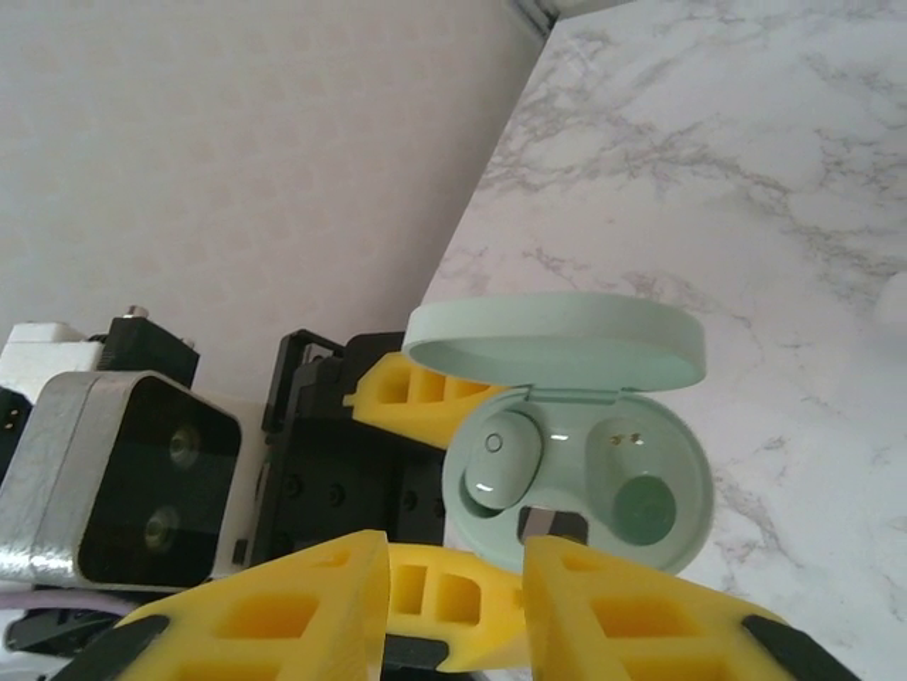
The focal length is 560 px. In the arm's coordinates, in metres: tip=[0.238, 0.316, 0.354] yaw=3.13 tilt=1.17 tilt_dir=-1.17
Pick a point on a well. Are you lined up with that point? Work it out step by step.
Well: pixel (645, 500)
Spot straight below the gripper: (890, 653)
Error right in the image: about 0.020 m (measured parallel to the ground, though from here the point appears left of the landing spot)
Error up in the image: about 0.012 m
Image right, in the arm's axes = (cos(yaw), sin(yaw)) = (cos(3.13), sin(3.13)) = (-1.000, 0.012)
Image up, in the arm's axes = (-sin(yaw), cos(yaw)) = (-0.012, -1.000)
Move = error right * image right + error up * image up = 0.020 * (-1.000, 0.012) + 0.012 * (-0.012, -1.000) = (-0.020, -0.012) m
Target = tip + move = (0.238, 0.316) + (-0.020, -0.012) = (0.218, 0.304) m
Length of the move = sqrt((-0.020)^2 + (-0.012)^2) = 0.023 m
Lined up (within 0.02 m)? 0.023 >= 0.02, so no
